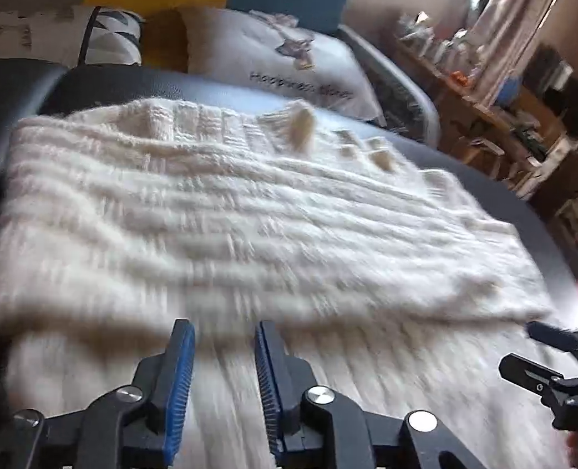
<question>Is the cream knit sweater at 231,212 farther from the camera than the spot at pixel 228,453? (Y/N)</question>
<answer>Y</answer>
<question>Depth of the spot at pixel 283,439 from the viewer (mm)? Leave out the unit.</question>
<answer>65</answer>
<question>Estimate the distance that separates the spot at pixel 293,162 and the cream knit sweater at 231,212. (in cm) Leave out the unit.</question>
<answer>6.8</answer>
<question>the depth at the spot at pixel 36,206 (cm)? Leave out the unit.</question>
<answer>11.3</answer>
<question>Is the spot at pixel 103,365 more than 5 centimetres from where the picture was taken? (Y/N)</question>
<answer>Y</answer>
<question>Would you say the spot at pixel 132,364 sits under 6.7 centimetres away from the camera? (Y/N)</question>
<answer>N</answer>
